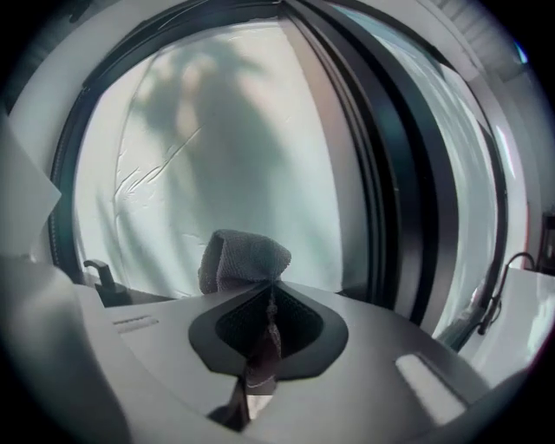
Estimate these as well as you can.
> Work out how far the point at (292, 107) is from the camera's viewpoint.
0.145 m.
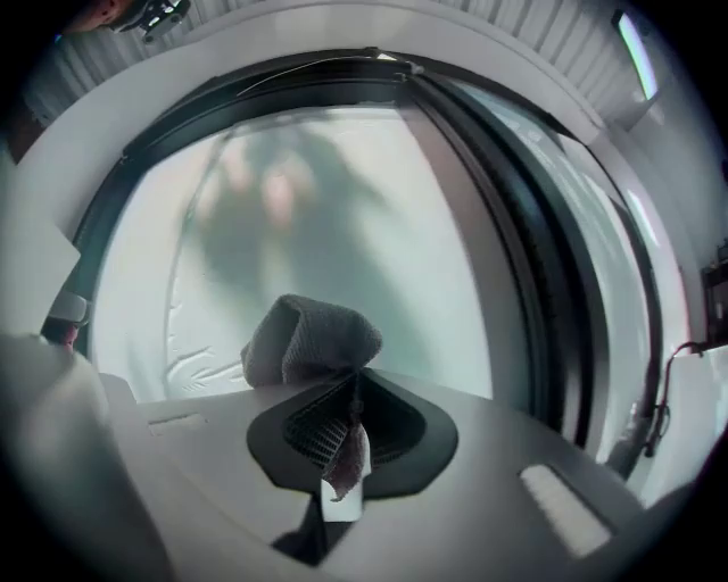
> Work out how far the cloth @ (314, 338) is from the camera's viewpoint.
0.094 m.
